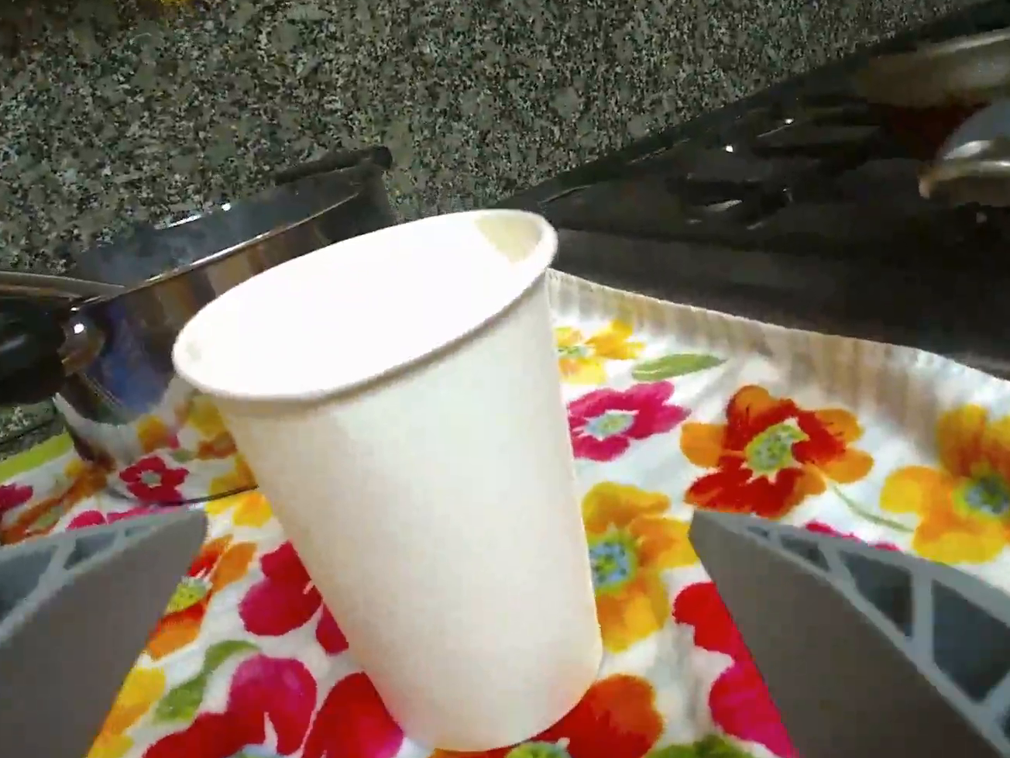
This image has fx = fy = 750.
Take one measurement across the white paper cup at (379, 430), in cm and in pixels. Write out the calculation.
Actual size ≈ 12.3 cm
Opposite edges: (358, 237), (413, 736)
Size in the image = sqrt((413 - 358)^2 + (736 - 237)^2) = 502 px
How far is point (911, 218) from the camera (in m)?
0.326
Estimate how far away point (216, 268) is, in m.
0.290
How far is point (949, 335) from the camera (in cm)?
24.8
